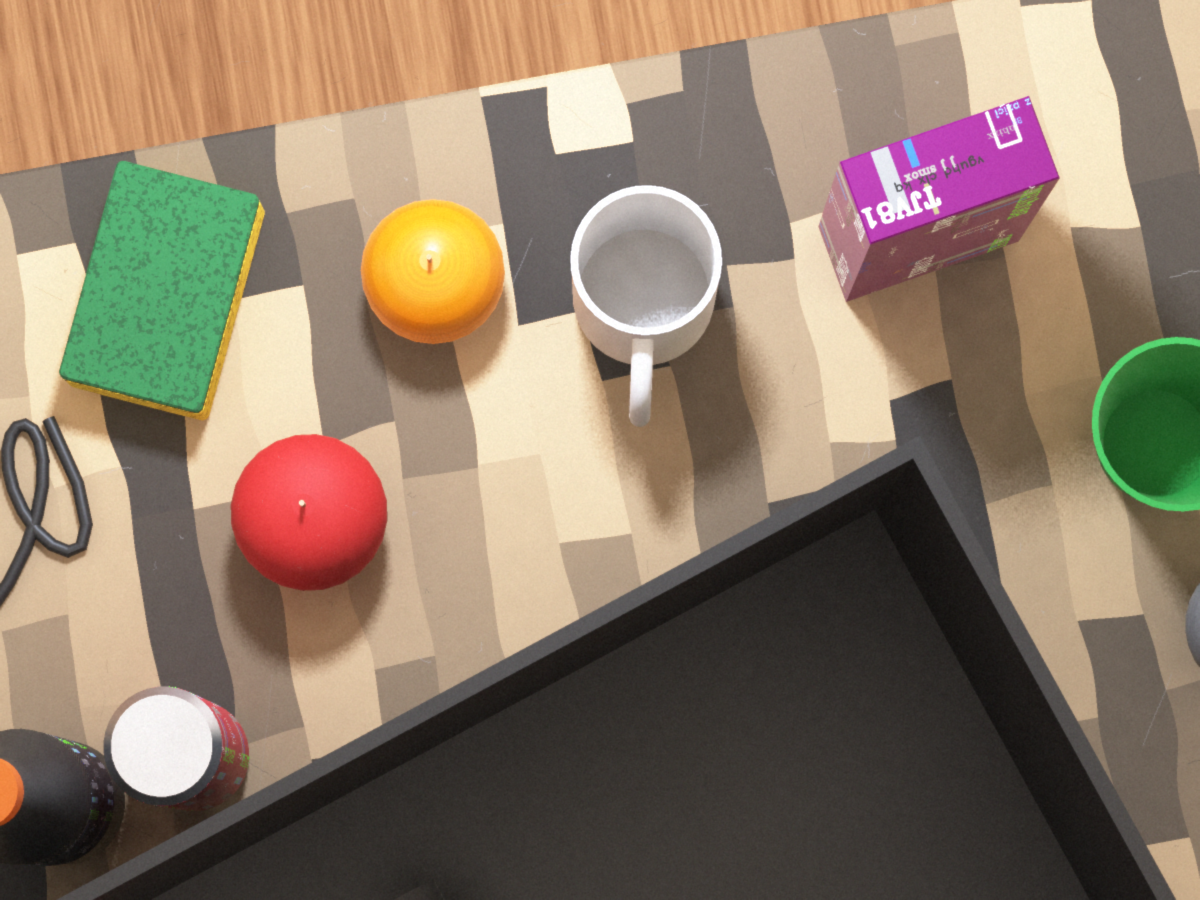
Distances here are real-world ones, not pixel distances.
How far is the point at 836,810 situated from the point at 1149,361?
0.855 feet

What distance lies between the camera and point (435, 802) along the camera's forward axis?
1748 millimetres

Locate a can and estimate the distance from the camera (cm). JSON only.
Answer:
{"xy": [175, 750], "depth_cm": 162.0}

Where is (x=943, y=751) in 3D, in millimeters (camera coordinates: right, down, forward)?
(165, 145, 1750)

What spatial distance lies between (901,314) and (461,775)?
1.015ft

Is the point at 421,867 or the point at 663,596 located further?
the point at 421,867

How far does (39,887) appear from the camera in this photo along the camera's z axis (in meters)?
1.75

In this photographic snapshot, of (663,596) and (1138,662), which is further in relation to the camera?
(1138,662)

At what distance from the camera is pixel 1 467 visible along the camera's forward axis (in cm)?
176.6

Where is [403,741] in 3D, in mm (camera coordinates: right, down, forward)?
(-86, 127, 1591)

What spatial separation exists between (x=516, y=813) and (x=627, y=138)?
0.33 m

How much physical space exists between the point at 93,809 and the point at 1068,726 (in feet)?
1.45

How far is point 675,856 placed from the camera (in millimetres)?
1745

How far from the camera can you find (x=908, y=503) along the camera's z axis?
163.6cm

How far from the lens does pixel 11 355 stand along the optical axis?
1.78m

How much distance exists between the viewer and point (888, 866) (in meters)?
1.74

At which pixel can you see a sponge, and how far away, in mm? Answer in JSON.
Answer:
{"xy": [162, 290], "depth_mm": 1745}

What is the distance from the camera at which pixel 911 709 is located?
175.3cm
